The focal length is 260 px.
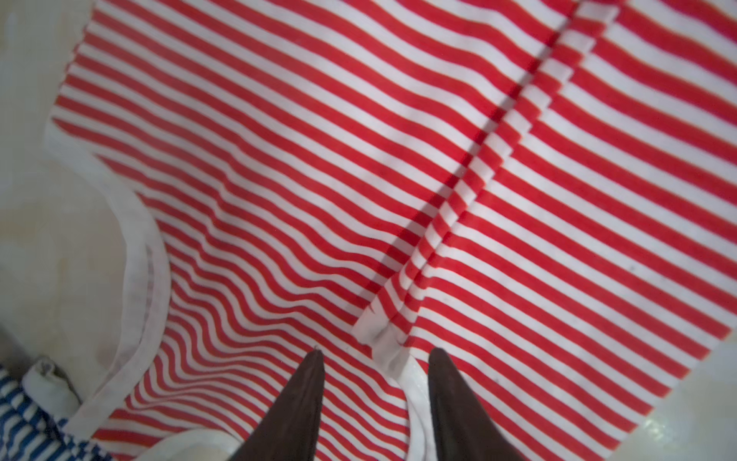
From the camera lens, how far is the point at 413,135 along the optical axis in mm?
106

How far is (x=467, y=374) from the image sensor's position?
0.12 meters

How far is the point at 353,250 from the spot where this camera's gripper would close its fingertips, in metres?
0.05

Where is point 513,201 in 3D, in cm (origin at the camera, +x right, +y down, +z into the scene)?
(5.7, -0.8, 10.3)

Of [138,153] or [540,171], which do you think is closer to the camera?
[540,171]

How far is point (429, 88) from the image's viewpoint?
0.332 ft

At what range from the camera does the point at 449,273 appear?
0.12 meters

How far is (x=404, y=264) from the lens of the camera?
11.8 cm

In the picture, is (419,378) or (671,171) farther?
(419,378)

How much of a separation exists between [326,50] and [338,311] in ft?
0.36

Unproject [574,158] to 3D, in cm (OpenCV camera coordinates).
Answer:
(7.6, -2.2, 9.6)

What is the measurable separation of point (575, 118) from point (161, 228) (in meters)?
0.20

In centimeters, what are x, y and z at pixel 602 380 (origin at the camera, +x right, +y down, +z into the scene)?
(10.0, 6.3, 11.1)

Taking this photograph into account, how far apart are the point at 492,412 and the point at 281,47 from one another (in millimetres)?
183

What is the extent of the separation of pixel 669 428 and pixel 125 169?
0.28 m

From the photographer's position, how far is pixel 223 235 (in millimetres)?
133

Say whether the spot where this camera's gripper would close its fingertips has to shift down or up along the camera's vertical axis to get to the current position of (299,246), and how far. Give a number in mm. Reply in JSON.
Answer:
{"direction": "up", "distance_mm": 40}

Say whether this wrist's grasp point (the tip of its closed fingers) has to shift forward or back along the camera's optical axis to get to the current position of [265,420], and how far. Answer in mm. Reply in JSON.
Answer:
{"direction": "back", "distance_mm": 31}

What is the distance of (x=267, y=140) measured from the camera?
0.12 m

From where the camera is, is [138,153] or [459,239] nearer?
[459,239]

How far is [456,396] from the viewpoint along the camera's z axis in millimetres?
70

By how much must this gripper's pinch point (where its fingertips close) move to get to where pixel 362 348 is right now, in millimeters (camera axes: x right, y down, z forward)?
(-3, 9, 37)

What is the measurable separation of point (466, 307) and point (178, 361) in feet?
0.56

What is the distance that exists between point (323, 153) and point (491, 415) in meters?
0.14

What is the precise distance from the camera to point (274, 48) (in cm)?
11.0
